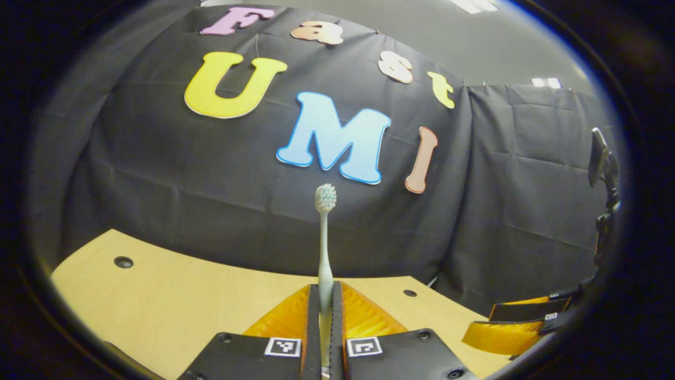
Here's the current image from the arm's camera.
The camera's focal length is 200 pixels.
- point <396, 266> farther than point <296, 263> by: 6.4 inches.
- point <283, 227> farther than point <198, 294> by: 13.3 inches.
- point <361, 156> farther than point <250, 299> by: 13.8 inches.
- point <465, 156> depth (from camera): 37.4 inches.
